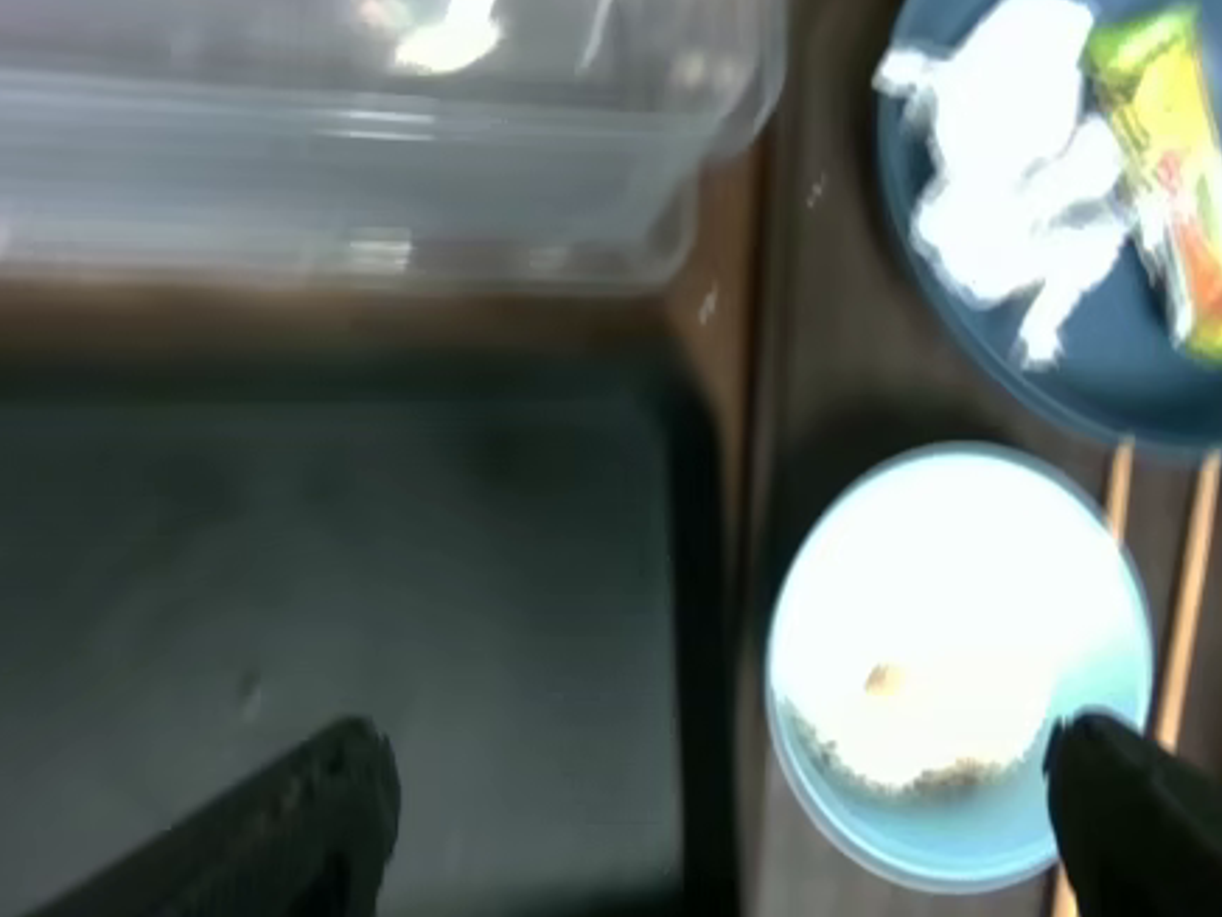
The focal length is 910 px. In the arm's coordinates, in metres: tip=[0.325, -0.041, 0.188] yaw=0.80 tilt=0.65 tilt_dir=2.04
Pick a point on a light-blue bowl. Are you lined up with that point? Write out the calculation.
Light-blue bowl: pixel (962, 497)
Where the gripper would land if lowered vertically: (559, 641)
Error right in the picture ~ 0.119 m
Error up in the picture ~ 0.046 m
Picture right, in the arm's axes = (cos(yaw), sin(yaw)) = (cos(0.80), sin(0.80)) = (0.697, 0.717)
Picture up, in the arm's axes = (-sin(yaw), cos(yaw)) = (-0.717, 0.697)
Move = error right * picture right + error up * picture up = 0.119 * (0.697, 0.717) + 0.046 * (-0.717, 0.697) = (0.050, 0.117) m
Target = tip + move = (0.325, -0.041) + (0.050, 0.117) = (0.375, 0.076) m
Length of the move = sqrt(0.050**2 + 0.117**2) = 0.127 m
Lined up (within 0.02 m)? 0.127 >= 0.02, so no
